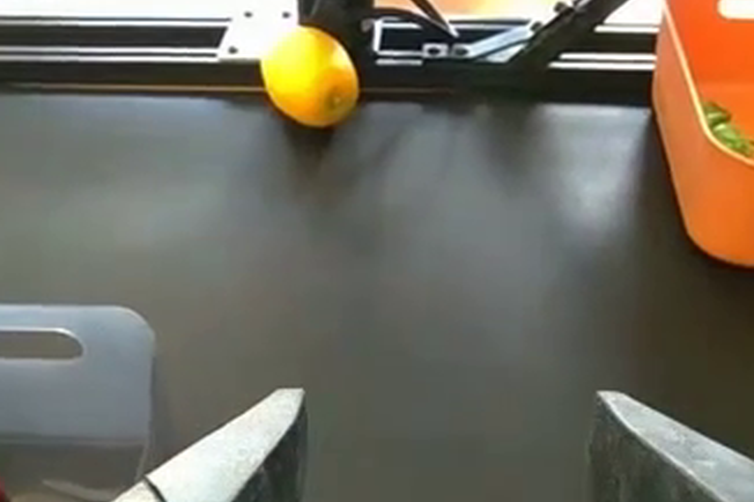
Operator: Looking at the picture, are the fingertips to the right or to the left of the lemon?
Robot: right
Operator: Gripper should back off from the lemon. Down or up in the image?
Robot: down
